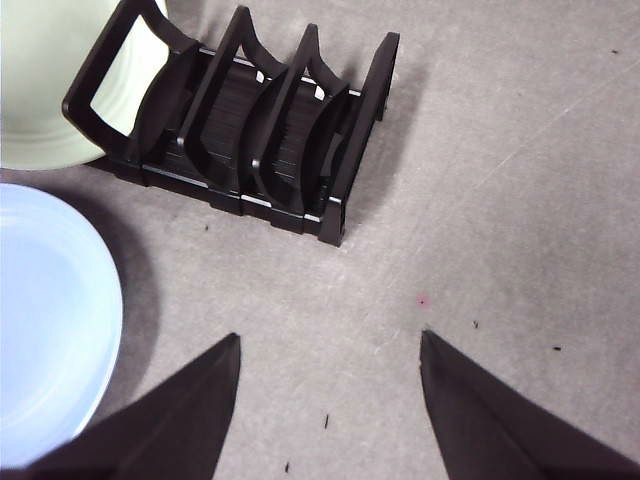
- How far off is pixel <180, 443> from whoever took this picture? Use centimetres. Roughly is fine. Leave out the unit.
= 8
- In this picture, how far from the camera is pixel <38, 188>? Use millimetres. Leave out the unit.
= 332
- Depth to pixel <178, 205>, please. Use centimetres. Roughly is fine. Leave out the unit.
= 33
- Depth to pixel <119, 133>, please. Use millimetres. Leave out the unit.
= 302
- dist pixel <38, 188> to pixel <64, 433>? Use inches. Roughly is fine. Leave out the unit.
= 7
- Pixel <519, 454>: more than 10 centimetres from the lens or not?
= no
